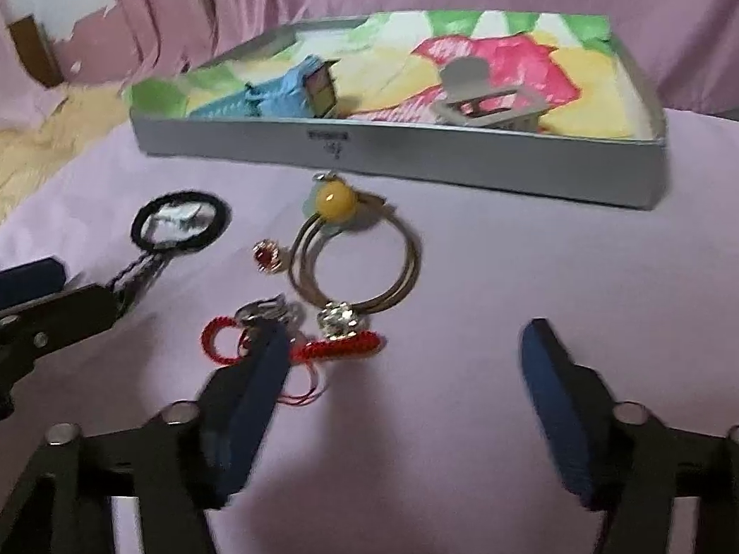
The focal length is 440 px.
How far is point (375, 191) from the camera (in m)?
0.217
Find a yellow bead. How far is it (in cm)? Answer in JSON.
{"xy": [337, 200], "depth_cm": 18.2}
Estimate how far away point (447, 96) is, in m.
0.222
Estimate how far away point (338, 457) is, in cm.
11.2
